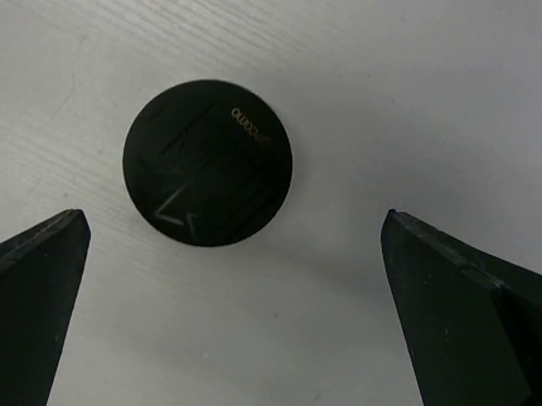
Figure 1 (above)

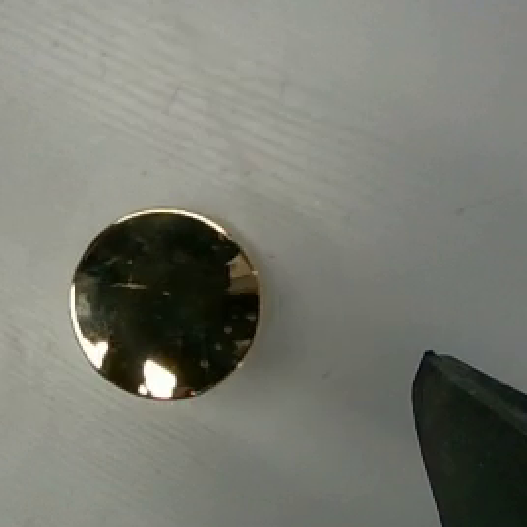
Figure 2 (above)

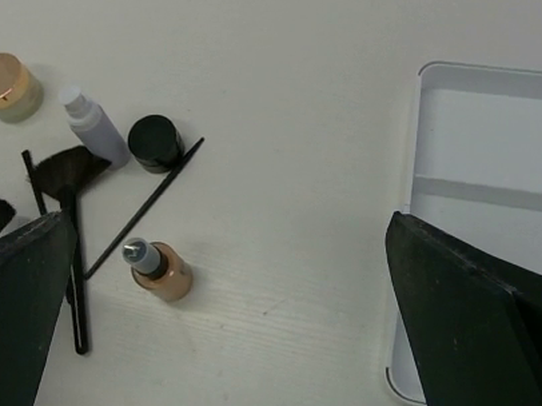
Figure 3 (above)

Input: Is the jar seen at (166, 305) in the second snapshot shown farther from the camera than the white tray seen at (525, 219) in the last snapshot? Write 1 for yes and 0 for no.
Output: 0
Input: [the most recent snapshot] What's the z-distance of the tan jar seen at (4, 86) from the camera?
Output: 49.8 cm
